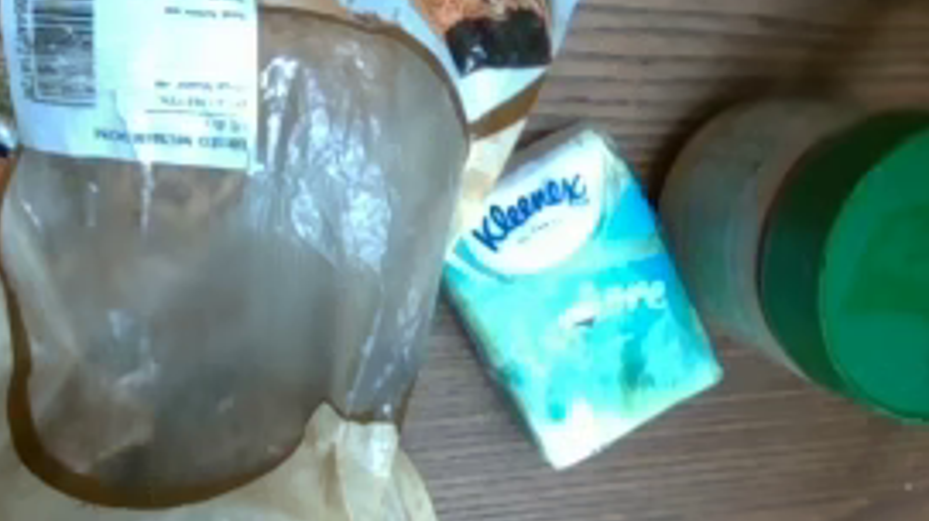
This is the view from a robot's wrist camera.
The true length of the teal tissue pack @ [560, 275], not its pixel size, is 2.8 inches.
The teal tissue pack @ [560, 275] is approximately 2.0 inches in width.
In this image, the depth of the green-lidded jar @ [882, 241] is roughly 9.1 inches.
